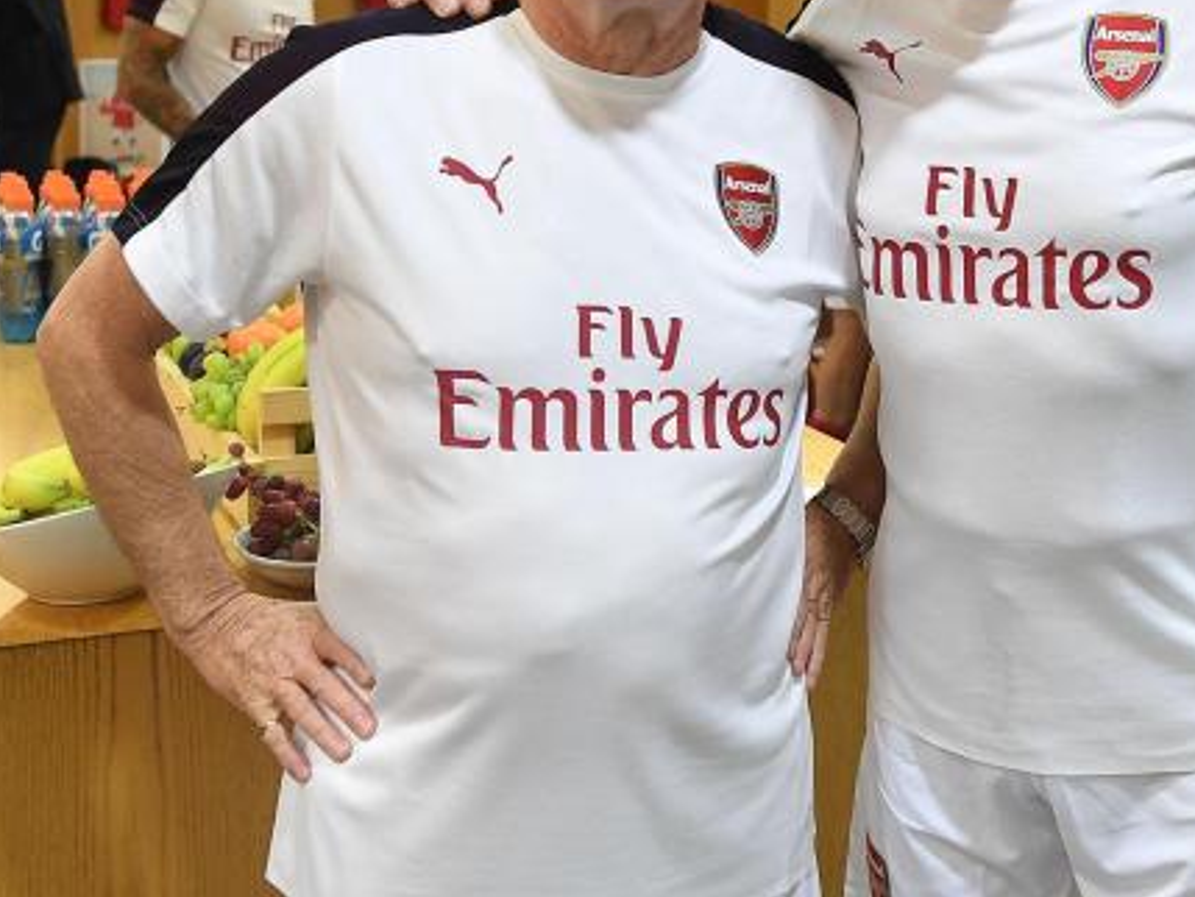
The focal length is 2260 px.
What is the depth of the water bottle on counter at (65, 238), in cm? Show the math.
Endpoints: (45, 174), (53, 303)
Actual size ≈ 22.1 cm
Apparent size = √((53 − 45)² + (303 − 174)²) = 129 px
Depth = focal length × actual size ÷ apparent size = 2260 × 22.1 ÷ 129 = 387.2 cm
